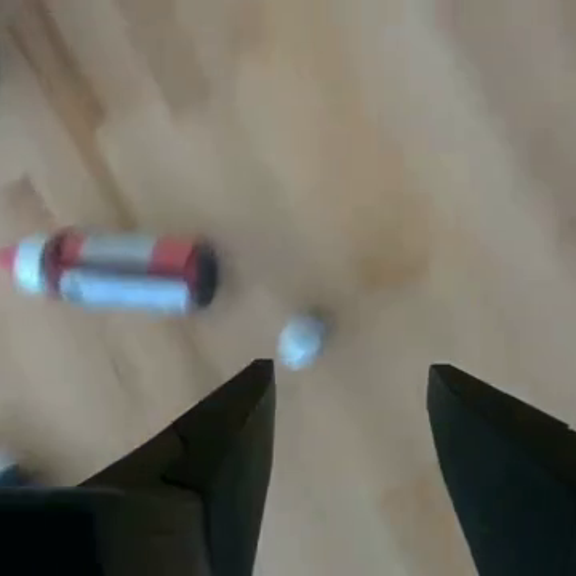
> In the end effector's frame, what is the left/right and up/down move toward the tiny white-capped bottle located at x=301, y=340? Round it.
0.01m left; 0.06m down
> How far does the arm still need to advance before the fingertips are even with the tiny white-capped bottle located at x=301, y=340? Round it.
0.14m
